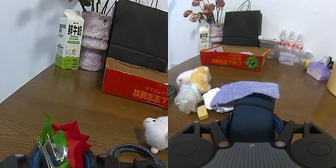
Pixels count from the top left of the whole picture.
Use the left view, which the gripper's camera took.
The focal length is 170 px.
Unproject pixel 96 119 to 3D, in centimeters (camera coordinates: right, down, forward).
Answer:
(2.5, 6.8, 32.4)

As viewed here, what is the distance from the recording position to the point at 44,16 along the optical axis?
0.76 metres

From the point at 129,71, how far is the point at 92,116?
0.39 meters

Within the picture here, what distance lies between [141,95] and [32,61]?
1.906ft

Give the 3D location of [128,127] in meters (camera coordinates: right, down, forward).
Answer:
(0.090, 0.083, 0.317)

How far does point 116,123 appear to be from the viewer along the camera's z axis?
32.7 cm

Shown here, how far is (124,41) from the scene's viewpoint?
650 millimetres

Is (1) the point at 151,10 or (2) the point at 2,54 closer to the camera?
(1) the point at 151,10

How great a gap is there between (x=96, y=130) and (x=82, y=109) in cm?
7.4

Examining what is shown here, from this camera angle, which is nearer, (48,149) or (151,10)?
(48,149)

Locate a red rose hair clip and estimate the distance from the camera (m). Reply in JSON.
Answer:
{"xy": [62, 155], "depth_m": 0.110}

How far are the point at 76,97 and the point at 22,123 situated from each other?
0.17 meters

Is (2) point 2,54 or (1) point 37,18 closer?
(1) point 37,18

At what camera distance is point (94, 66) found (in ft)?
2.28

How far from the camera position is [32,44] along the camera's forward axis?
80.3 cm

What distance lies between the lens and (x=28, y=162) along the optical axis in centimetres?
9.4

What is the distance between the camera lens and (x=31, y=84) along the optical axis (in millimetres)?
433

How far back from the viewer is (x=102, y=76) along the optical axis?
0.65 metres
